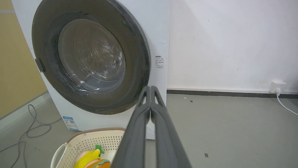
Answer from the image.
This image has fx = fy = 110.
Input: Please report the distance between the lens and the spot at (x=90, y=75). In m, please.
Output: It's roughly 0.544 m from the lens.
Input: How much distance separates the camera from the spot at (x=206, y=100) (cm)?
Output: Maybe 96.1 cm.
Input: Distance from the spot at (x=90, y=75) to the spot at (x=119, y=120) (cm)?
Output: Looks like 26.7 cm.
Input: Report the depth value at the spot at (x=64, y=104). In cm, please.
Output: Around 60.3 cm.
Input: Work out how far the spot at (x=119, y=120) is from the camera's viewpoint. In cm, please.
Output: About 59.3 cm.
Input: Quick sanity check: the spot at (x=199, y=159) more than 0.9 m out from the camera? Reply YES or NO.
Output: NO
